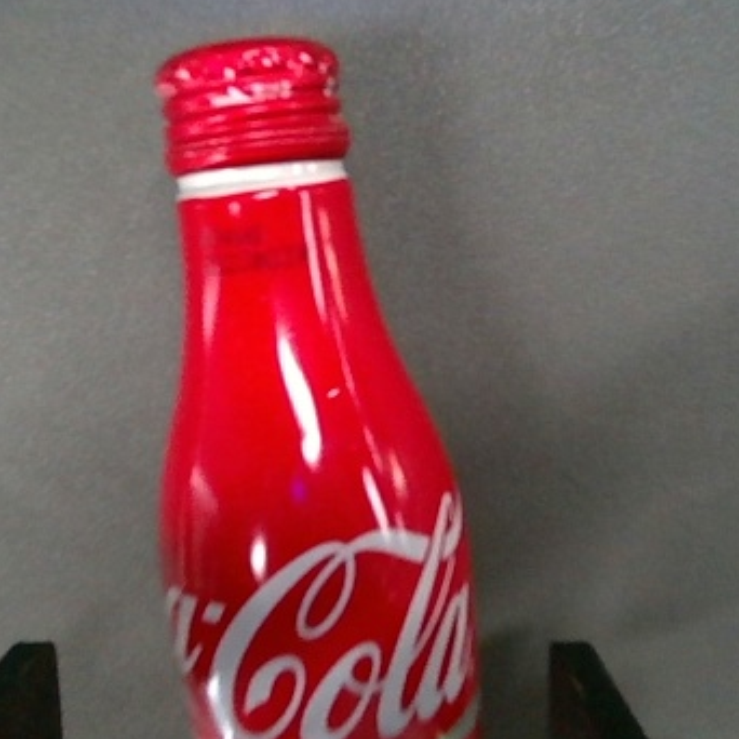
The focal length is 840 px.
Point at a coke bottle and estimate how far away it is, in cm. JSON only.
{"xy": [310, 511], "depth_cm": 11.4}
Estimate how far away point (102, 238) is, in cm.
15.7
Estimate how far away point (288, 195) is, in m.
0.12
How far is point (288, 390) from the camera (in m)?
0.12
